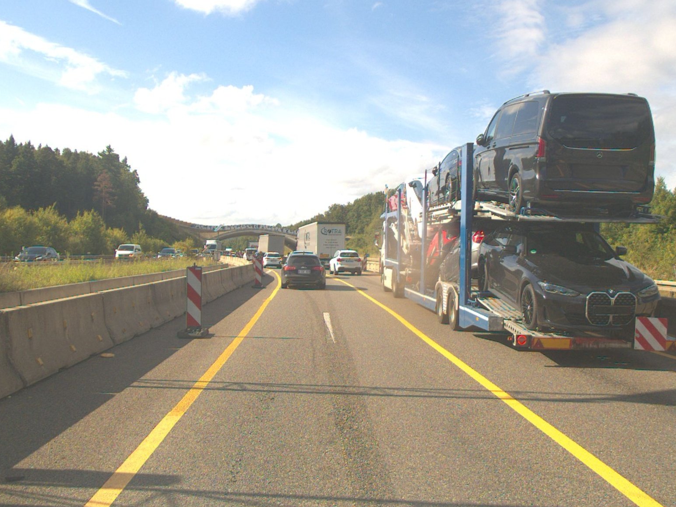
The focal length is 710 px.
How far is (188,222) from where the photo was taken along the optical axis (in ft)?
41.8

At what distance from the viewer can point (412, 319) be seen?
16283 millimetres

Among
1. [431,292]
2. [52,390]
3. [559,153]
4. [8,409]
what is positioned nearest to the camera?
[8,409]

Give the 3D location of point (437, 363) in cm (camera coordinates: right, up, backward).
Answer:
(140, -148, -991)

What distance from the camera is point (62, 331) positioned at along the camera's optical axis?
909 cm

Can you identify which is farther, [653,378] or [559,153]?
[559,153]

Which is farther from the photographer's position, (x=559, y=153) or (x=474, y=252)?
(x=474, y=252)

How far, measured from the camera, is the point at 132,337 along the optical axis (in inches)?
470

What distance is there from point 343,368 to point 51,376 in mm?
3577

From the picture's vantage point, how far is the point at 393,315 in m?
17.4

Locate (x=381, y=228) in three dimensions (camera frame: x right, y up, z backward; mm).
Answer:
(1794, 1001, -29288)

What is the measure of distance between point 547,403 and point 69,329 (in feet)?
20.1

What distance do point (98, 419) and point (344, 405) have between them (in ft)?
7.73

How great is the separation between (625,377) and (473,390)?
8.00 feet

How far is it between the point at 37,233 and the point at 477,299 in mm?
62360

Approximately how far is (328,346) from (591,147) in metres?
4.90

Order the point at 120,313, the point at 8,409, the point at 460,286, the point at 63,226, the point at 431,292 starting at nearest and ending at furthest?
the point at 8,409
the point at 120,313
the point at 460,286
the point at 431,292
the point at 63,226

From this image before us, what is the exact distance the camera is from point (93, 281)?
1497 centimetres

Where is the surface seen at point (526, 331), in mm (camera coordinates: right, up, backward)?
(2760, -1091, -10314)

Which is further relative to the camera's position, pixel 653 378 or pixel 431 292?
pixel 431 292

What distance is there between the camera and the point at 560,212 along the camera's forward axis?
10832 mm

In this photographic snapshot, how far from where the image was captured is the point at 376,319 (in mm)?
16172

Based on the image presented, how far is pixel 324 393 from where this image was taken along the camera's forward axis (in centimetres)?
772
